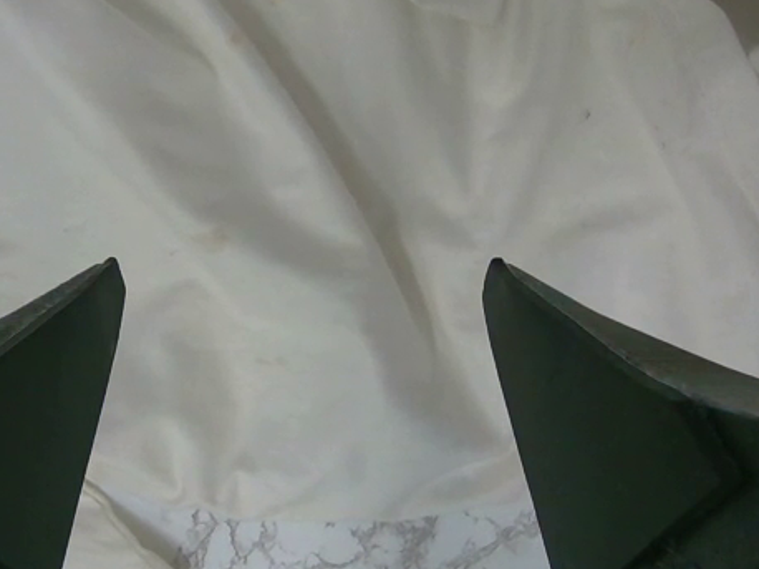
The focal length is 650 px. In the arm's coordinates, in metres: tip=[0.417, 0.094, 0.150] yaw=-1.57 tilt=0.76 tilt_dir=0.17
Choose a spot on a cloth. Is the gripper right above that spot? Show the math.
Cloth: at (302, 55)
Going straight down, the gripper lands at: (351, 201)
Offset right in the image: about -0.021 m
Offset up in the image: about 0.062 m
Image right, in the arm's axes = (cos(yaw), sin(yaw)) = (cos(-1.57), sin(-1.57)) = (0.001, -1.000)
Image up, in the arm's axes = (-sin(yaw), cos(yaw)) = (1.000, 0.001)
Move = offset right * image right + offset up * image up = -0.021 * (0.001, -1.000) + 0.062 * (1.000, 0.001) = (0.062, 0.021) m
Goal = tip + move = (0.417, 0.094) + (0.062, 0.021) = (0.479, 0.115) m
Distance to move = sqrt(0.062^2 + 0.021^2) = 0.065 m
Lined up (within 0.02 m)? 0.065 >= 0.02, so no
